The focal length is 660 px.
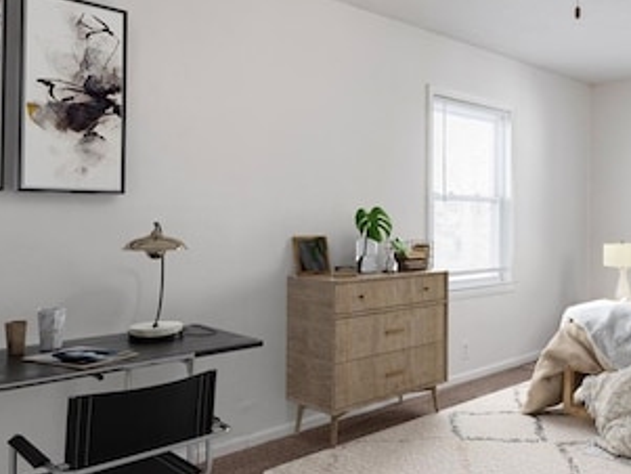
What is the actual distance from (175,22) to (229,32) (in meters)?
0.31

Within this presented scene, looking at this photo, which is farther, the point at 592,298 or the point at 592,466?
the point at 592,298

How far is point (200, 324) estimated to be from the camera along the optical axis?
365 cm

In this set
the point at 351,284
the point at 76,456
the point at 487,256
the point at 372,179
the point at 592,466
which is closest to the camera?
the point at 76,456

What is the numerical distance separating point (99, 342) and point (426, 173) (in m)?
2.52

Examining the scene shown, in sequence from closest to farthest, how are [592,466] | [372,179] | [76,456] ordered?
1. [76,456]
2. [592,466]
3. [372,179]

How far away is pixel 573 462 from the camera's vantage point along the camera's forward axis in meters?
3.23

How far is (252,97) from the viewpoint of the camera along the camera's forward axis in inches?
152

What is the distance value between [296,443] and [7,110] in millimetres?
2212

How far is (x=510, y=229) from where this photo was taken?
538 cm

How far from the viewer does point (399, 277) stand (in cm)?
397

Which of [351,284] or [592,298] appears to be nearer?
[351,284]

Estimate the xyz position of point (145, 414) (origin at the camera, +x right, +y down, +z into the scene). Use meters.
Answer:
(-0.50, 0.54, 2.23)

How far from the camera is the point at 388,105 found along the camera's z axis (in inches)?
178

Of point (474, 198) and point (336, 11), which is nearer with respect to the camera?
point (336, 11)

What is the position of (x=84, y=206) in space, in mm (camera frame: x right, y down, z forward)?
(-1025, -148, 3335)

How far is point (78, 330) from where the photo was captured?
3.32 metres

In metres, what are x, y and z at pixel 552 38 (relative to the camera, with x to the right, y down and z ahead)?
(1.78, -1.50, 4.70)

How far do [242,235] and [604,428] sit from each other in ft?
7.37

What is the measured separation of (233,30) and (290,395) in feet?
6.89

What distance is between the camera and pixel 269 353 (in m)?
3.97

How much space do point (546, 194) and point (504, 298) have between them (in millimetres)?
1118

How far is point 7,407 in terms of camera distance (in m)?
3.17
